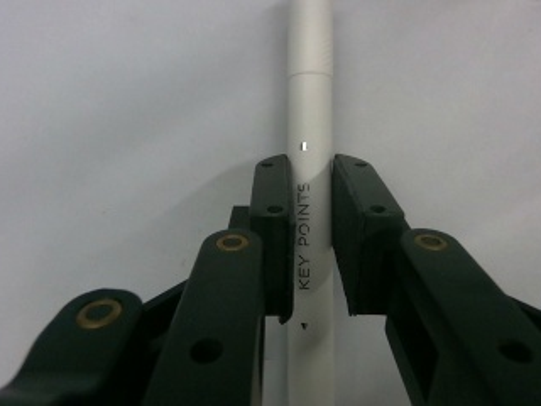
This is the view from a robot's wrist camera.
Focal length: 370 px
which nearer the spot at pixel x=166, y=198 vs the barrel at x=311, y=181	barrel at x=311, y=181
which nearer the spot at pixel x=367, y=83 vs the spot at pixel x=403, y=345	spot at pixel x=403, y=345
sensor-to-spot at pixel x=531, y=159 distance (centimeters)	11
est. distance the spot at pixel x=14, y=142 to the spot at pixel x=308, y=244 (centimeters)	10
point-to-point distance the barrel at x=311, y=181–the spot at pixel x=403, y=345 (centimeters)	4
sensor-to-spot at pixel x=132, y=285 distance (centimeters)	12
